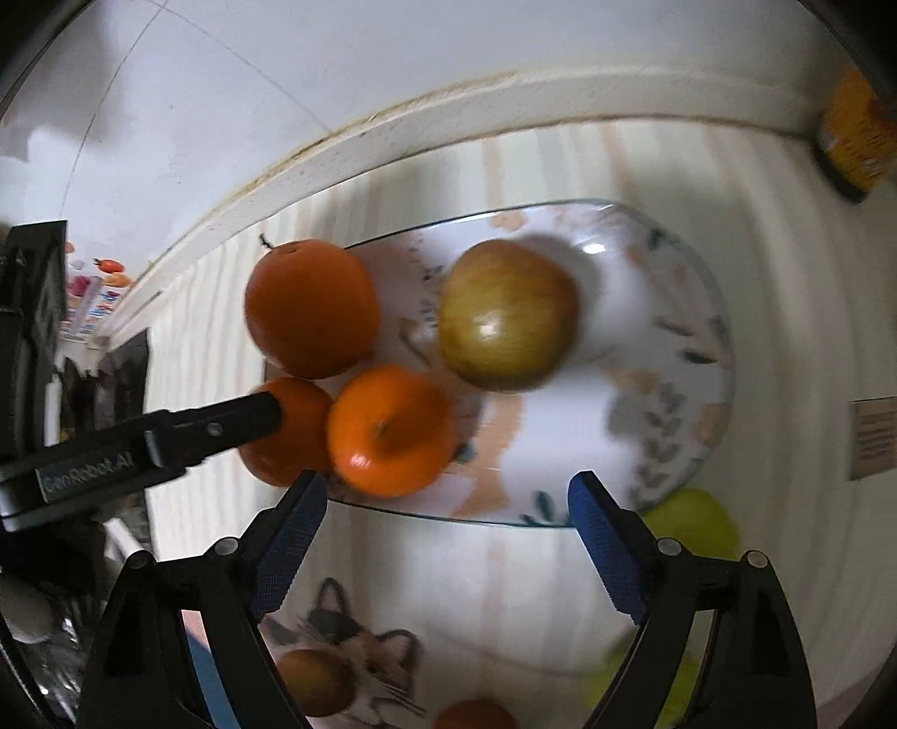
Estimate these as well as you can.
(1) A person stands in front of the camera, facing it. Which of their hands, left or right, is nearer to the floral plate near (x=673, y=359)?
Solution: left
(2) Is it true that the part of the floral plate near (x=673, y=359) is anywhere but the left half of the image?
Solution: yes
